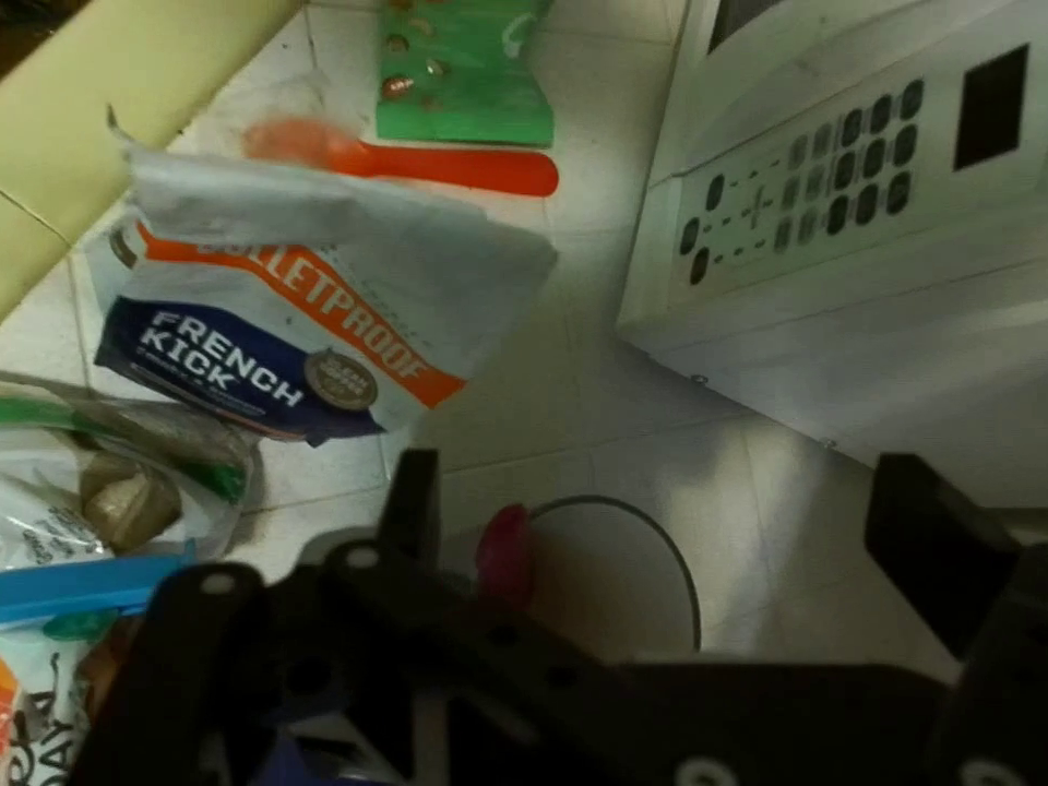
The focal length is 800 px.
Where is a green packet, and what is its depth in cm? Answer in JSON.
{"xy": [463, 75], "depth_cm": 37.0}
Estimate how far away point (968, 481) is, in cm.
45.6
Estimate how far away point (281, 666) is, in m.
0.112
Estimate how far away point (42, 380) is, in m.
0.293
